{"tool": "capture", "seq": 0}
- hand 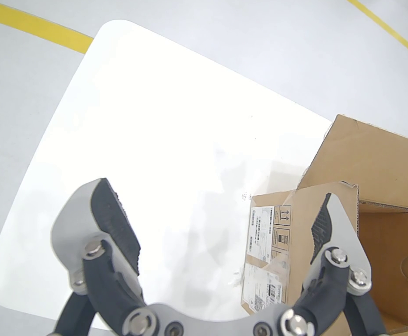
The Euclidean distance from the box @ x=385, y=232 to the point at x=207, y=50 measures 1.215 m.
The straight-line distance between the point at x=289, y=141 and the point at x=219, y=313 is 0.428 m.
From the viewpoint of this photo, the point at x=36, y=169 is 0.378 m away.
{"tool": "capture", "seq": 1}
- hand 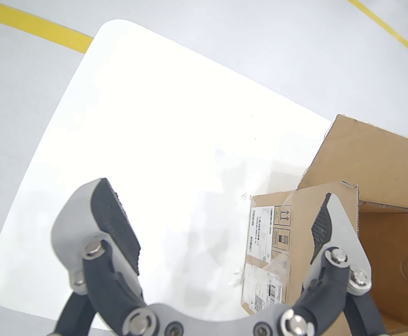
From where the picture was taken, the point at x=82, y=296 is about 0.078 m away.
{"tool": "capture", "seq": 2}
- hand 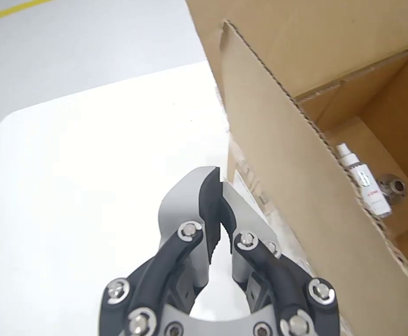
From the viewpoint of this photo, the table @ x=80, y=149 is 0.407 m away.
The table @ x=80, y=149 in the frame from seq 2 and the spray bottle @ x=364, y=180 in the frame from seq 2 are 0.504 m apart.
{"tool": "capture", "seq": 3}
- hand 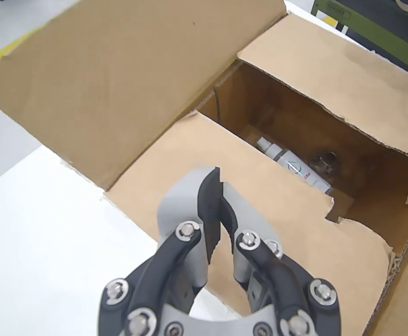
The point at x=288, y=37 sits 0.246 m from the camera.
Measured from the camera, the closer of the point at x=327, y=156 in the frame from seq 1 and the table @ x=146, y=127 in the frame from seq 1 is the point at x=327, y=156 in the frame from seq 1.
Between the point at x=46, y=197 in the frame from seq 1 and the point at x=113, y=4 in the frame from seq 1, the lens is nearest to the point at x=46, y=197 in the frame from seq 1.
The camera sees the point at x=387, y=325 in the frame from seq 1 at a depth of 0.334 m.
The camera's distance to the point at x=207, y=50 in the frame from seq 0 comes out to 1.232 m.
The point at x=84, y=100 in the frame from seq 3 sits 0.186 m from the camera.
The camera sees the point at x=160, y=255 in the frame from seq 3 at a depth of 0.080 m.
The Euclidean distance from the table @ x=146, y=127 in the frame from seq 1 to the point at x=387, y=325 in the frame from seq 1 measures 0.626 m.
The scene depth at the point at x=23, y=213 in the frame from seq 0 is 0.359 m.
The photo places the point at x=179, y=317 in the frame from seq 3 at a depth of 0.062 m.
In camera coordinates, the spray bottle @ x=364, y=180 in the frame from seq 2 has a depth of 0.313 m.
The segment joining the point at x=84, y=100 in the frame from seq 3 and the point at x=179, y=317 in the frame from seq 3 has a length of 0.187 m.
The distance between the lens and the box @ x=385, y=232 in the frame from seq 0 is 0.420 m.
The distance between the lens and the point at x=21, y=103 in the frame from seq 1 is 0.949 m.
